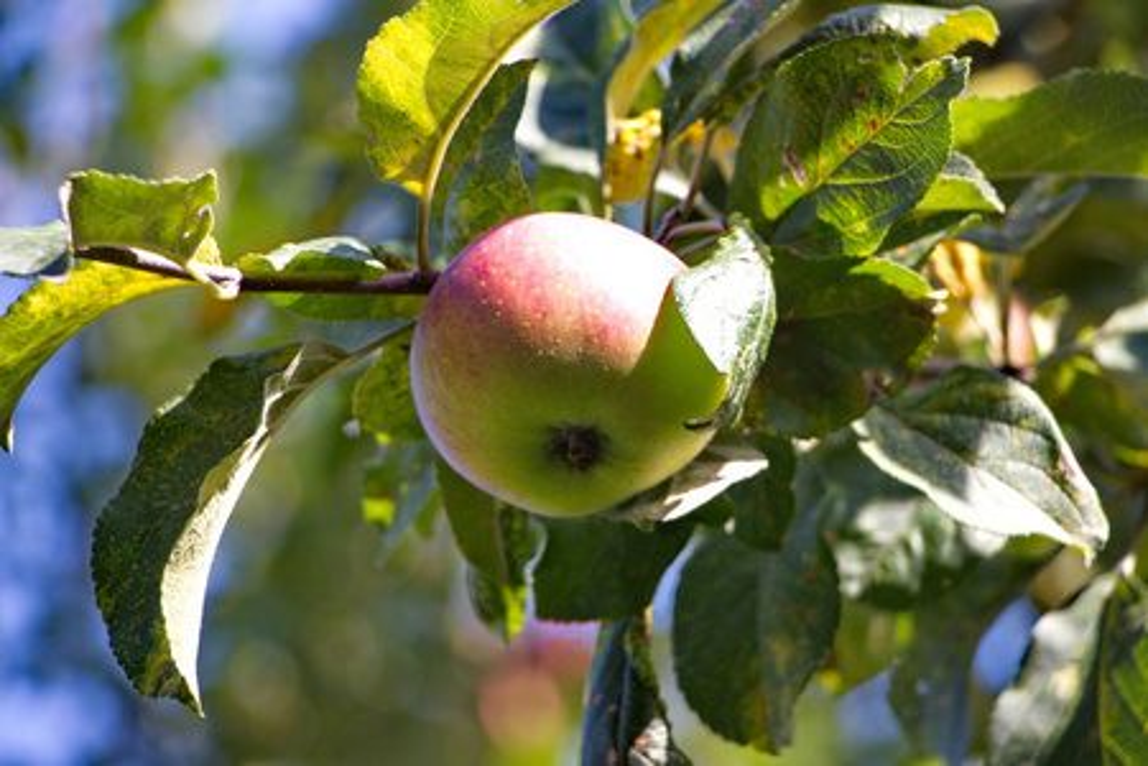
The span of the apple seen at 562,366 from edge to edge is 2.6 inches.
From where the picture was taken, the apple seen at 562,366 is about 17.8 inches away.
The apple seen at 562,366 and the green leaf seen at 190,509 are 3.4 inches apart.
